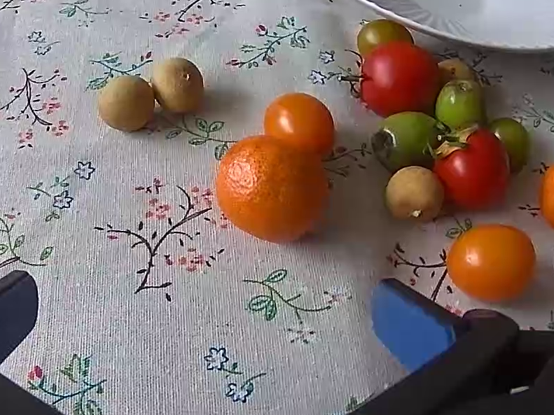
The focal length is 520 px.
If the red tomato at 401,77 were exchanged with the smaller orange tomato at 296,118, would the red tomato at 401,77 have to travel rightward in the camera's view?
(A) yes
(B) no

(B) no

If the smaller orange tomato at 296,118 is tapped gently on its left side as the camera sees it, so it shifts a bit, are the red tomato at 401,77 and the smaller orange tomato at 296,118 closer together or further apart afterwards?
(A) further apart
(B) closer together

(B) closer together

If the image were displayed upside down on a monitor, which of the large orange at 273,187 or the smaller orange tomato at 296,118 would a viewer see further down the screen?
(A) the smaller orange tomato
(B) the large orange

(A) the smaller orange tomato

